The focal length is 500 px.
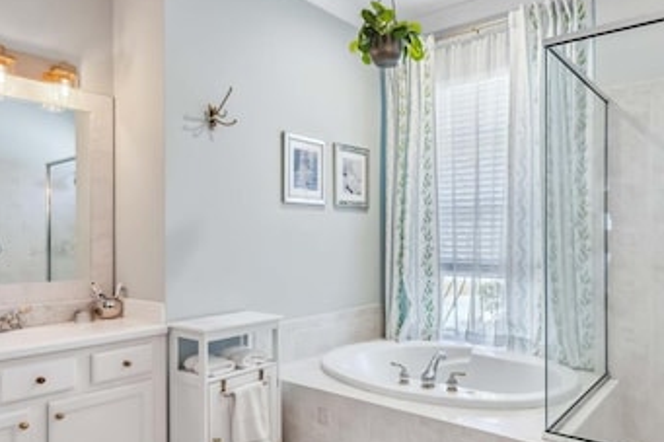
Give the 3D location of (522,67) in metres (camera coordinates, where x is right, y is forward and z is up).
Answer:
(1.22, 3.02, 0.97)

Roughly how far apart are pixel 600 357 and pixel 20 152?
9.93ft

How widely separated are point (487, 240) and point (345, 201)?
3.43 feet

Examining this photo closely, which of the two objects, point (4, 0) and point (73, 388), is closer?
point (73, 388)

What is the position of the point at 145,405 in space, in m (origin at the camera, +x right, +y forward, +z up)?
(-0.84, 2.49, -0.86)

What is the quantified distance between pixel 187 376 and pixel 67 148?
136cm

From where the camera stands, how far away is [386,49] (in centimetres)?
249

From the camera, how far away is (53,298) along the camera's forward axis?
9.11 ft

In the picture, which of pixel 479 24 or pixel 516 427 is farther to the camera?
pixel 479 24

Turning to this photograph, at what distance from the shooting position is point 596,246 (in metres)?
2.32

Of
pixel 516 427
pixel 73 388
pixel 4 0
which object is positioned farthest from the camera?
pixel 4 0

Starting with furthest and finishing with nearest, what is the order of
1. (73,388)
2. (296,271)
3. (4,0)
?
(296,271), (4,0), (73,388)

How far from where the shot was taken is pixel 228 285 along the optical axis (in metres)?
2.92

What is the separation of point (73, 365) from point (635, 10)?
320cm

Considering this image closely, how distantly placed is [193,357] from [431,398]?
3.75 feet

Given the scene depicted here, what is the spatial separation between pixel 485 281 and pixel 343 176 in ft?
4.06

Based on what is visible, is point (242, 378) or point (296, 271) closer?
point (242, 378)

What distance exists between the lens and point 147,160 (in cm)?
277

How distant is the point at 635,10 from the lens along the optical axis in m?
2.47

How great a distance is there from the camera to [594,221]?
2341 millimetres

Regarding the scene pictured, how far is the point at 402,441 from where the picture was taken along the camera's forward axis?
2.21 m

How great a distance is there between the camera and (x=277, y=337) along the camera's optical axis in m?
2.69

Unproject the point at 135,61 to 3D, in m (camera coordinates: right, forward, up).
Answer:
(-0.99, 2.87, 0.84)
